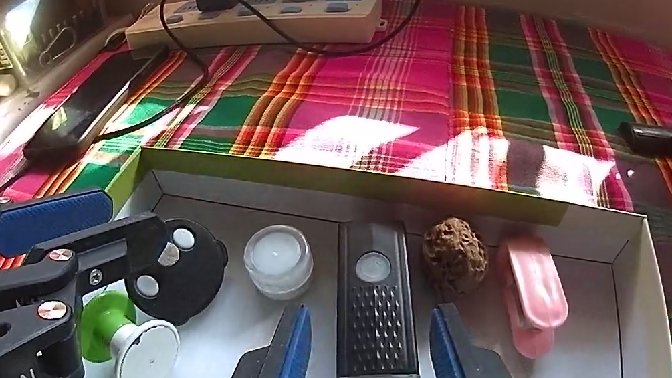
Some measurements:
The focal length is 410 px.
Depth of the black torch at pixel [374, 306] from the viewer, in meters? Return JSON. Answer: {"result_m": 0.139}
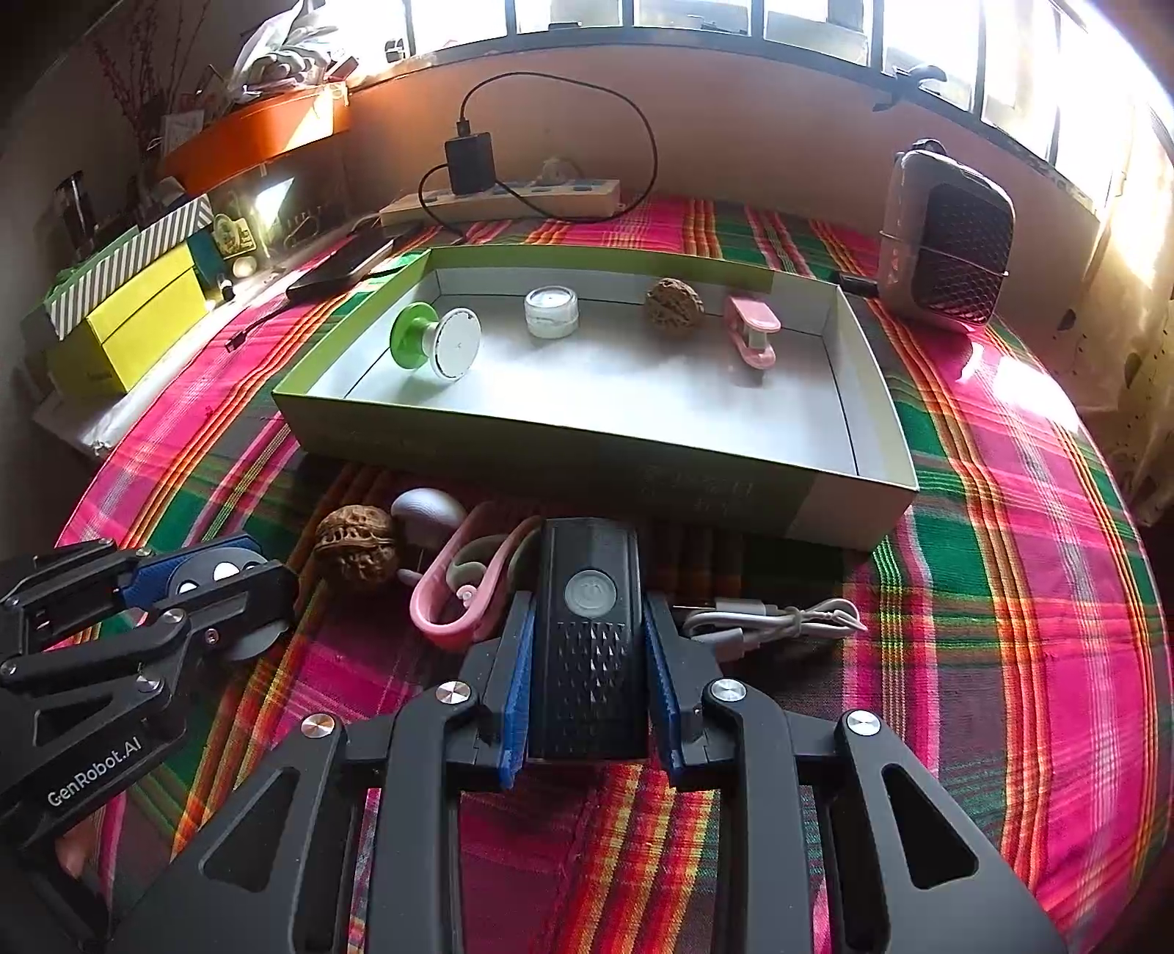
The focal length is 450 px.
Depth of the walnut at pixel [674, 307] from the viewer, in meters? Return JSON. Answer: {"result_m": 0.202}
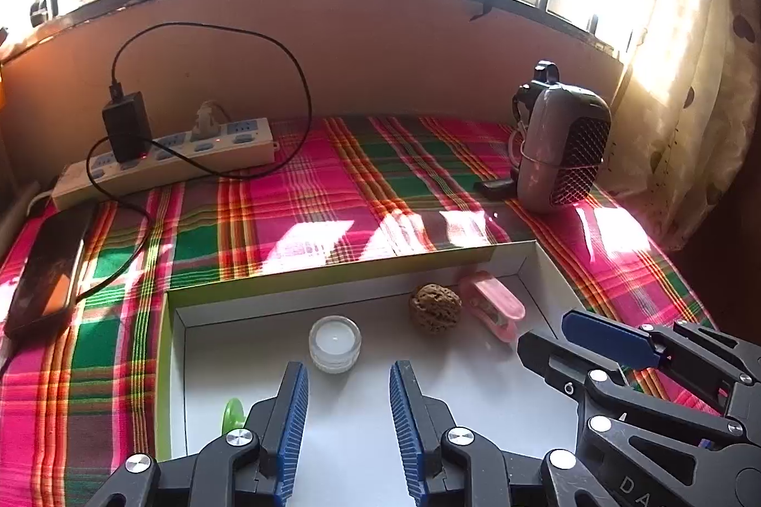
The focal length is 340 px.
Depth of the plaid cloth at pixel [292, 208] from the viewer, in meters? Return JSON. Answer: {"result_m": 0.278}
